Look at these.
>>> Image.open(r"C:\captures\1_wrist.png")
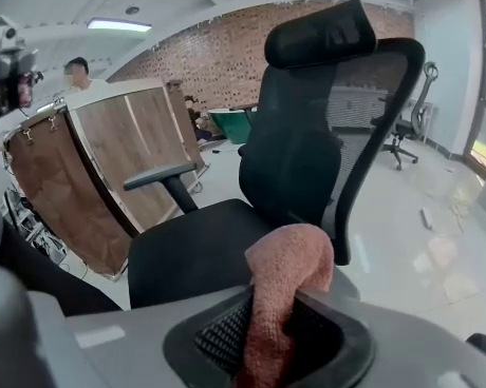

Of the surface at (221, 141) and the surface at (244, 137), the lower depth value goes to the surface at (244, 137).
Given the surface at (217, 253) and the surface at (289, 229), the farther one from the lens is the surface at (217, 253).
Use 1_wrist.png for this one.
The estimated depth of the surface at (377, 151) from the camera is 0.7 feet.
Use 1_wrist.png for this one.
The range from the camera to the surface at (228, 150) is 8.9 feet.
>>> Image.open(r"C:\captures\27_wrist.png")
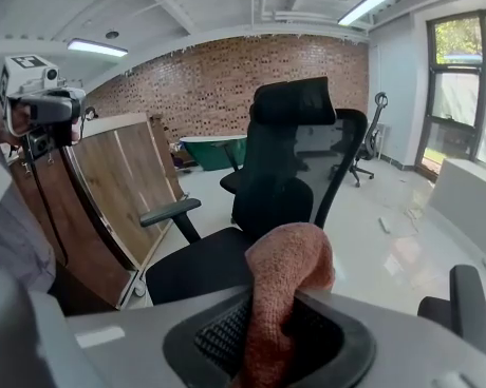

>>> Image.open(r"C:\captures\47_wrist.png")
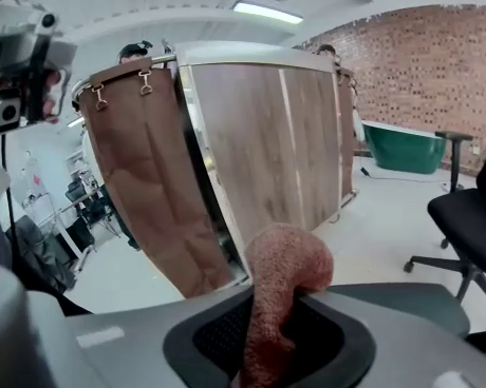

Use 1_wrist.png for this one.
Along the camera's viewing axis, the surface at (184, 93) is 10.2 feet out.
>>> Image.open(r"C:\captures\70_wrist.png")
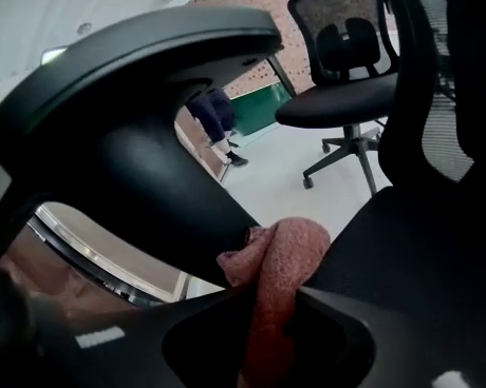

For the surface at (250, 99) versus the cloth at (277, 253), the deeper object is the surface at (250, 99).
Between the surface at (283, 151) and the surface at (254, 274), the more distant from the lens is the surface at (283, 151).
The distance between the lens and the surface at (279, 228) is 0.3 feet.
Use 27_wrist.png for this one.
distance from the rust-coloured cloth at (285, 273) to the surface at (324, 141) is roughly 1.7 feet
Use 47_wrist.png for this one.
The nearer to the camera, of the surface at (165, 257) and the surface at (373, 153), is the surface at (165, 257).
